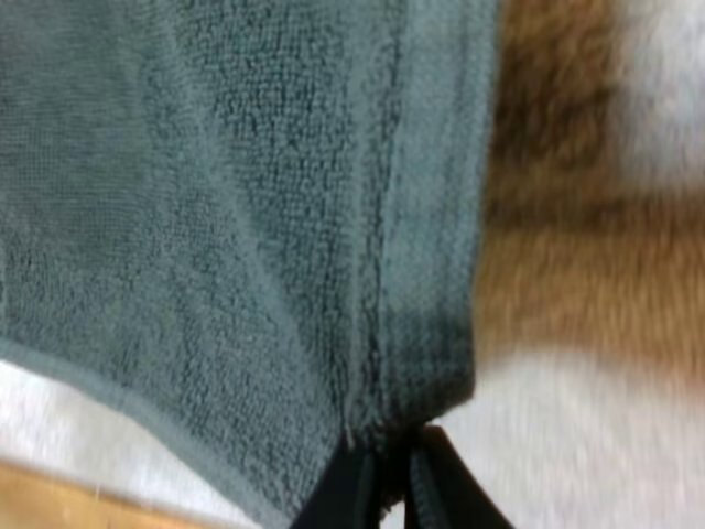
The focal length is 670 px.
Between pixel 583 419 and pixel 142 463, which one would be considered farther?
pixel 142 463

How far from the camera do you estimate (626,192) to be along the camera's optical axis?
5.71 inches

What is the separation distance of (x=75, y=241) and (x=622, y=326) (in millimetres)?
139

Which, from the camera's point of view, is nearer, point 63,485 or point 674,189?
point 674,189

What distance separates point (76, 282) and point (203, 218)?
0.188 ft

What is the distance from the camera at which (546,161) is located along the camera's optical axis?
151 mm

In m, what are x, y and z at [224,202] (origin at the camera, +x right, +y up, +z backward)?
(-0.029, 0.015, -0.141)

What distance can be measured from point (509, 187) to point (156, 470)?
211mm

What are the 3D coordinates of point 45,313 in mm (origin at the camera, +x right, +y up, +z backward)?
(-91, -11, -196)

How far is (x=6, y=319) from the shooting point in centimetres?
20.7

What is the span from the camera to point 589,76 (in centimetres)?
14.0

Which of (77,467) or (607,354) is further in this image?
(77,467)

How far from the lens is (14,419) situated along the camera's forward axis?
1.132ft

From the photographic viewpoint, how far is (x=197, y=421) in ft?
0.55

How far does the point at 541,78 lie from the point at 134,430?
8.88 inches

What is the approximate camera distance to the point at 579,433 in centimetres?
17.5

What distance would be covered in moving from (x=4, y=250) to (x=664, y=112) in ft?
0.57

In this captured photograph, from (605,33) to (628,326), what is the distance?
2.58 inches

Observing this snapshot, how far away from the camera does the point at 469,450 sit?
0.20m

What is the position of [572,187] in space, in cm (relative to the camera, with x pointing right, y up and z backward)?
(4.7, 1.9, -15.1)

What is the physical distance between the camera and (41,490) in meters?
0.36
